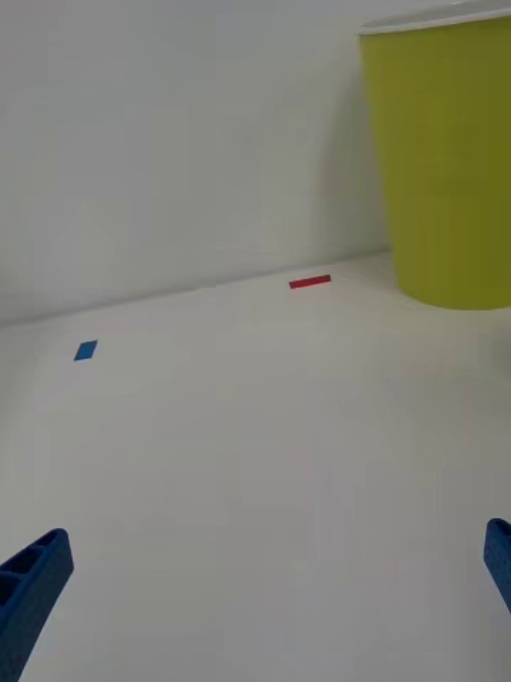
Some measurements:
> Please compute the straight-line distance between the light green bin at 484,151 and the spot at 332,506.
[A] 0.088m
[B] 0.514m
[C] 0.158m
[D] 0.285m
D
> Please compute the straight-line distance between the spot at 224,30 and the spot at 353,118.
[A] 0.289m
[B] 0.076m
[C] 0.148m
[D] 0.039m
C
> Please compute the straight-line distance between the spot at 181,380 and the spot at 4,491.
[A] 0.162m
[B] 0.247m
A
